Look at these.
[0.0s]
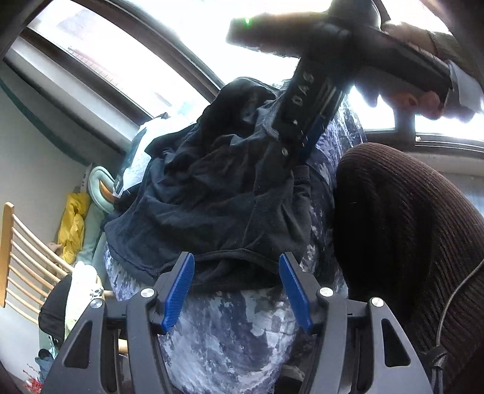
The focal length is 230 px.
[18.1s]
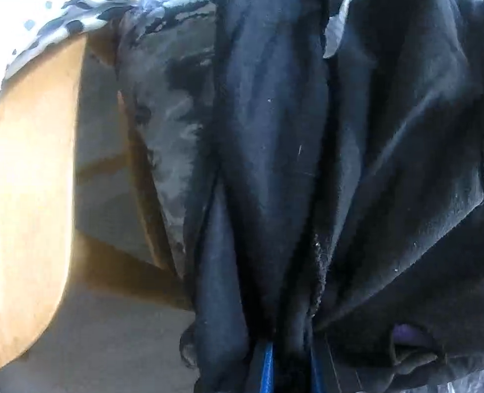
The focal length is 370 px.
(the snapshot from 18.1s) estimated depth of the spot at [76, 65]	0.21 m
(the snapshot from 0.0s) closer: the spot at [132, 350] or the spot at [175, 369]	the spot at [132, 350]
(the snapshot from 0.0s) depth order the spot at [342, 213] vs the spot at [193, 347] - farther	the spot at [342, 213]
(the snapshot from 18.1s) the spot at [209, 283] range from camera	0.10 m
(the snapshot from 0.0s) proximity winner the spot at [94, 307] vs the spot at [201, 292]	the spot at [94, 307]
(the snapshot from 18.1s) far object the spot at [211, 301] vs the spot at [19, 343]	the spot at [19, 343]
